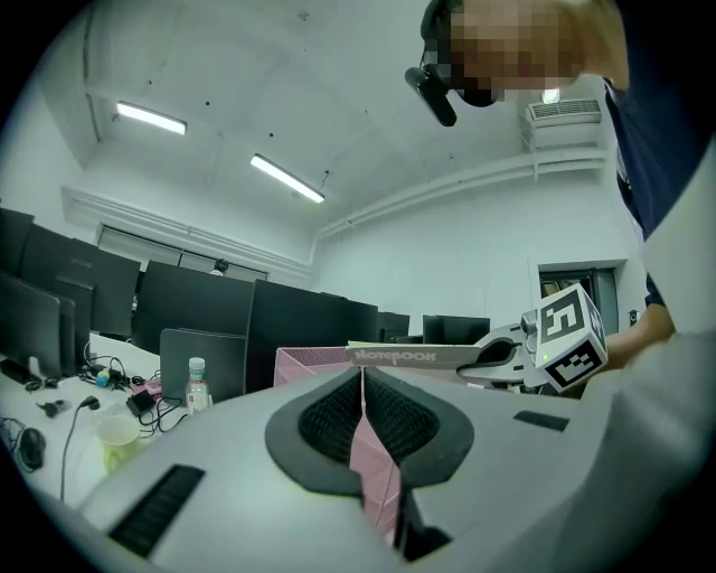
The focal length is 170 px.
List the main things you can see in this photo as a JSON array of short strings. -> ["computer monitors", "bottle", "cup", "computer mouse", "cables", "notebook", "pink mesh object", "gripper jaws", "cube with black and white markers", "ceiling lights", "air conditioner"]
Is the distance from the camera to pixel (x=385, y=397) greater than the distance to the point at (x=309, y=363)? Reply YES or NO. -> NO
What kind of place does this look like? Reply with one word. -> Office
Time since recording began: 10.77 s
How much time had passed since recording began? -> 10.77 s had passed since recording began.
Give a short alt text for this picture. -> Gripper's wide-angle view over a cluttered desk
